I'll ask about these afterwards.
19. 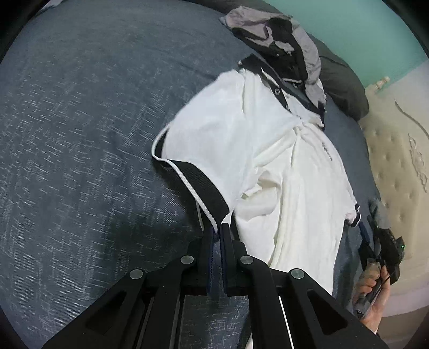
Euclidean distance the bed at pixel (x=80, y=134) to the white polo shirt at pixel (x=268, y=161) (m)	0.23
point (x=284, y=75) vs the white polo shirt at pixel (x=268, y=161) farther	point (x=284, y=75)
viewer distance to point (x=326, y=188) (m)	0.28
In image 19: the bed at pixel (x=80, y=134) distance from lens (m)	0.11
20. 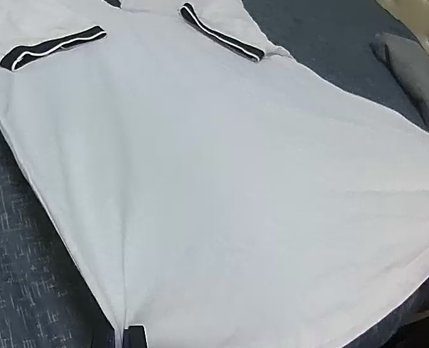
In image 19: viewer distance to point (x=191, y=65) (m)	0.22
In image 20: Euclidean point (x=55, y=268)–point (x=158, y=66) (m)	0.30
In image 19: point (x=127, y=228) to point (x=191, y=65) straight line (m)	0.25
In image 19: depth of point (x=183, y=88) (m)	0.19
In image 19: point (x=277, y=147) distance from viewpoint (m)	0.24
